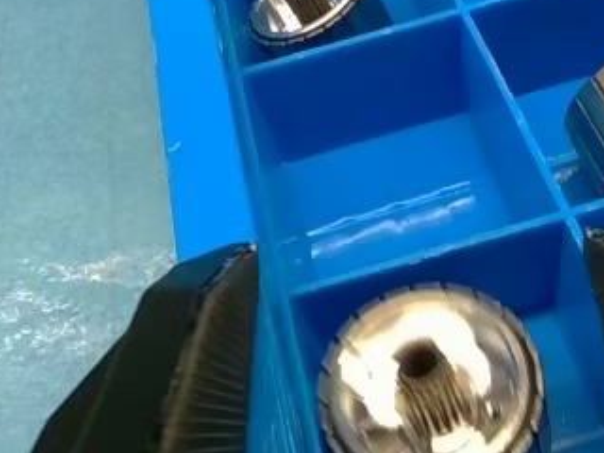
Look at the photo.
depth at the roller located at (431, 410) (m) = 0.105
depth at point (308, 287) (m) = 0.130
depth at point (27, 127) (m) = 0.208
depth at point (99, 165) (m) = 0.196
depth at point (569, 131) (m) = 0.151
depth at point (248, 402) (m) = 0.094
